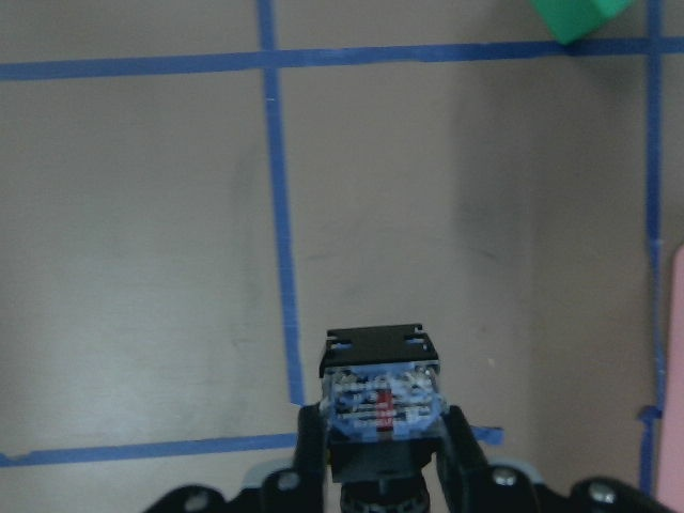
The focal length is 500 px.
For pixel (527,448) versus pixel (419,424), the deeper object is pixel (527,448).
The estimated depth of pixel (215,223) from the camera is 0.302 m.
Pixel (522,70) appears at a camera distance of 0.301 m.
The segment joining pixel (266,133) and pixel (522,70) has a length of 0.160 m.
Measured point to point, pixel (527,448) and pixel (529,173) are 0.184 m apart.
